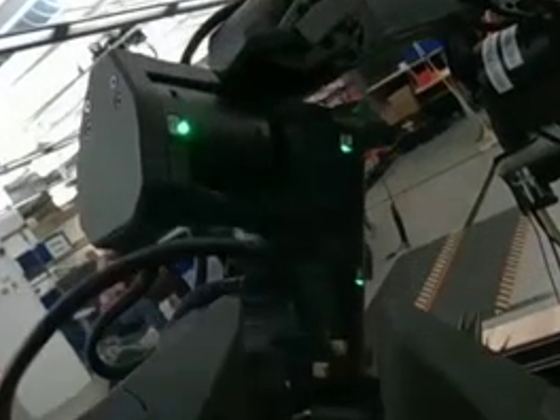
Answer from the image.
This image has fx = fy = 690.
Input: Is the spot at pixel (147,115) set back farther from the camera than the spot at pixel (145,20)? (yes/no)
Output: no
Input: How far away does the spot at pixel (98,149) sit from the point where this was shot? No need to be exact.
Output: 27 cm
Input: How far does the camera sit from the spot at pixel (554,414)? No need to be exact.
Output: 7 cm
Input: Order the spot at pixel (22,136) and the spot at pixel (264,312) by distance to the camera: which is closest?
Output: the spot at pixel (264,312)
